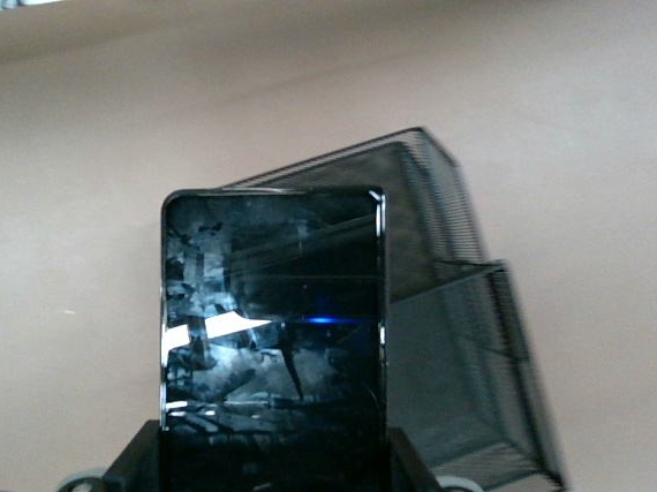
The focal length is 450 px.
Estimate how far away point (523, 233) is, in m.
0.501
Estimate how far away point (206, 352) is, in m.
0.145
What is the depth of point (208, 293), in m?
0.145
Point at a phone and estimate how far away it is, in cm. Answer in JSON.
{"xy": [274, 275], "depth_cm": 14.5}
